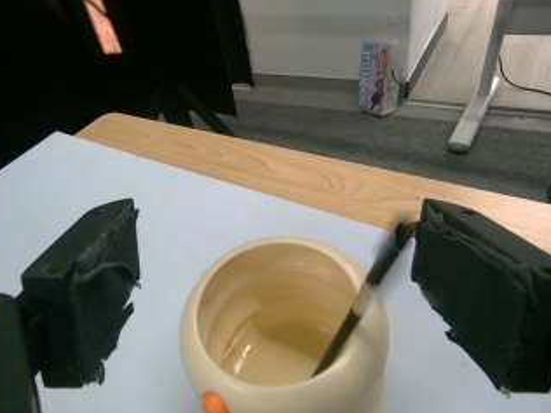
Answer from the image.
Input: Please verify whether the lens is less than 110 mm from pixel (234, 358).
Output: No
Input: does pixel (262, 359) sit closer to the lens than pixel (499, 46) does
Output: Yes
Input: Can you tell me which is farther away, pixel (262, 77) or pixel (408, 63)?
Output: Of the two, pixel (262, 77) and pixel (408, 63), the farther is pixel (262, 77).
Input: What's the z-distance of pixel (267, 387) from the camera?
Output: The camera sees pixel (267, 387) at a depth of 158 mm.
